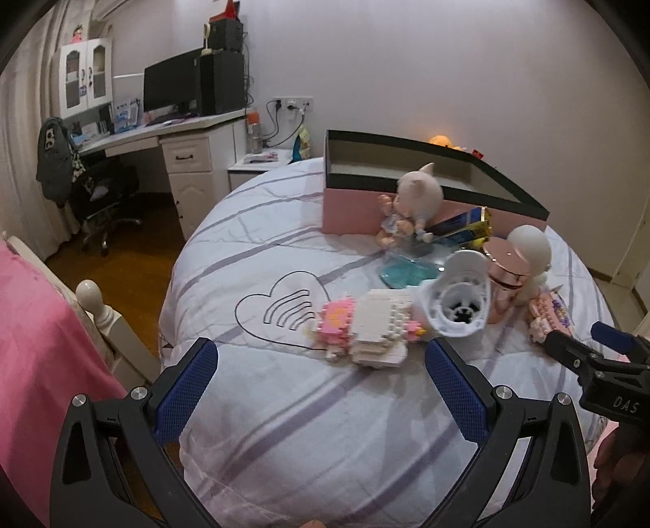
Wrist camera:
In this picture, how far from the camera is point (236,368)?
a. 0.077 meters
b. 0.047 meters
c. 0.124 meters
c
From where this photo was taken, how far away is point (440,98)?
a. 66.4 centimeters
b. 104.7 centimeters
b
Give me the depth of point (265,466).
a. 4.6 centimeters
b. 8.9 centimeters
b
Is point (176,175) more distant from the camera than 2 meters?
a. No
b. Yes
a
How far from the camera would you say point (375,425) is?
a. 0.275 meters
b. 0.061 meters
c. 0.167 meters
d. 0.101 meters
d
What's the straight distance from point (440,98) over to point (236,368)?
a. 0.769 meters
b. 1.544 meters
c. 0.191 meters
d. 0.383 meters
b
